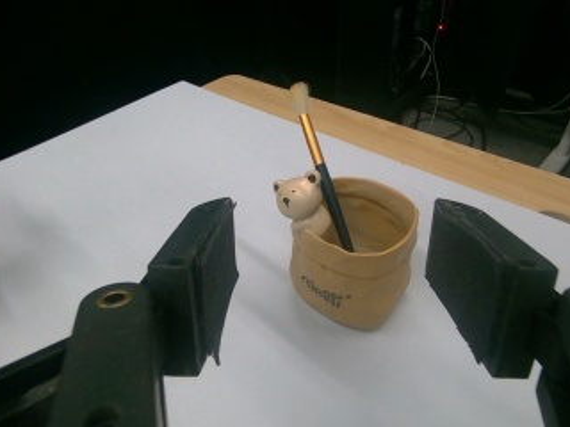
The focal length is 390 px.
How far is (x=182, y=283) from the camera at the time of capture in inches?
2.83

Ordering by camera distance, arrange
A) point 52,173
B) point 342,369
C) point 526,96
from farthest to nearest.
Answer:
point 526,96 > point 52,173 > point 342,369

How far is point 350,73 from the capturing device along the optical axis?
154.4cm

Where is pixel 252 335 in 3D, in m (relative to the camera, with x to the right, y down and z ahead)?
(-0.023, 0.084, 0.269)

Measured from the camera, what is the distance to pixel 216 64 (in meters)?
1.32

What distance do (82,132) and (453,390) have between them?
0.52m

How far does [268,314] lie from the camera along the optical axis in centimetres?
28.1

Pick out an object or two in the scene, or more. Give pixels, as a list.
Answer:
- brush [319, 166]

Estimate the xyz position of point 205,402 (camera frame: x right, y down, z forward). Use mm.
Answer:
(-48, 116, 237)

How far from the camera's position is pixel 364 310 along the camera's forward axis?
0.790 ft

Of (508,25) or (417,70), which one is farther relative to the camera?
(417,70)

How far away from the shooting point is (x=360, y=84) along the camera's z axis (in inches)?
62.52

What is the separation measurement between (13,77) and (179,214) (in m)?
0.75

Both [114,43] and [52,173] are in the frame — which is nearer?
[52,173]

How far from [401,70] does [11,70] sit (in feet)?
4.88

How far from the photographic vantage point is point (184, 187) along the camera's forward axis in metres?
0.41

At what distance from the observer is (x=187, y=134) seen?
495mm

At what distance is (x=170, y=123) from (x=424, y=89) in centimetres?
161.7
